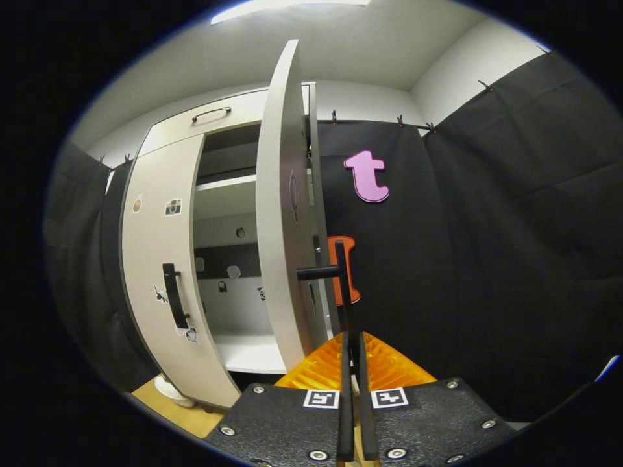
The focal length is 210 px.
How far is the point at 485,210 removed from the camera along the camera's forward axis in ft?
1.748

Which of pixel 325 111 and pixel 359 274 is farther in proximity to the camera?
pixel 325 111

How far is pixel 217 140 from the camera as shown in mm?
420

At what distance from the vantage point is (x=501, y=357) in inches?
14.12

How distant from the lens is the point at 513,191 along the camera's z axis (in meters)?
0.403

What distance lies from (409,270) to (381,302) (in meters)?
0.172

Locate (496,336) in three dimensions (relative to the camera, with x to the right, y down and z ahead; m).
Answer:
(0.621, 0.415, 0.415)

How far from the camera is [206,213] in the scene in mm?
572

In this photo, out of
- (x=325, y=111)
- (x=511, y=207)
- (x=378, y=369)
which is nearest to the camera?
(x=378, y=369)

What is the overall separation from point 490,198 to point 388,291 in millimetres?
537

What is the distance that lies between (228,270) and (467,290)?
0.860 m

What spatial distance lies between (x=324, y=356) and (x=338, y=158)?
2.677ft

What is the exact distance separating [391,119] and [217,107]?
138.8cm

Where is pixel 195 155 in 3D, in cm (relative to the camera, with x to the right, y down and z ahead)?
(-25.1, -18.1, 36.0)

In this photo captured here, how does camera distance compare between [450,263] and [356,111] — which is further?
[356,111]

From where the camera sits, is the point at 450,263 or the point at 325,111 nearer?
the point at 450,263

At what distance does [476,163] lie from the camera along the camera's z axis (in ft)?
1.799

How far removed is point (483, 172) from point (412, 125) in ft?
1.592

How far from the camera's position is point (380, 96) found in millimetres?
1347

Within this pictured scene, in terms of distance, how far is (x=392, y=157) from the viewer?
0.793 metres

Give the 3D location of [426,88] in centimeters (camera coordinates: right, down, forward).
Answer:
(87.5, -142.9, 114.1)

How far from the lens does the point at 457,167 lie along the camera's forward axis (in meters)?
0.658

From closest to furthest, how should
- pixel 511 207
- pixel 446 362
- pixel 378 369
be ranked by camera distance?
pixel 378 369 → pixel 511 207 → pixel 446 362
